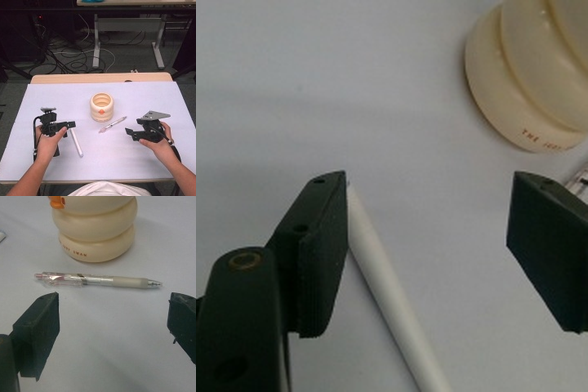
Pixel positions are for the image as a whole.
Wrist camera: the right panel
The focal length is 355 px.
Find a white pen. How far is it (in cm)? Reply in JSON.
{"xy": [386, 286], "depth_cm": 15.2}
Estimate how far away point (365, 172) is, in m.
0.168
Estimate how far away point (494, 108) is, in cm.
20.3
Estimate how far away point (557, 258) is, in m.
0.087
